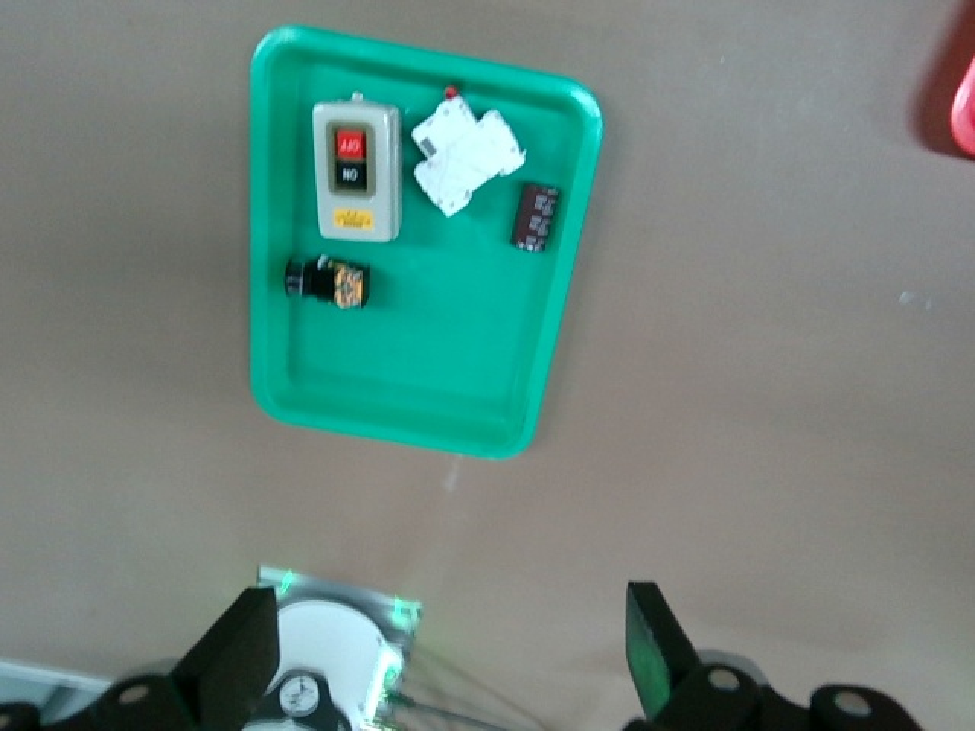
Say whether the arm needs to shift left or right to align with the green tray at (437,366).

Left

Along the direction of approach, how far does the green tray lie ahead of the tips? Roughly is fine.

Roughly 16 inches

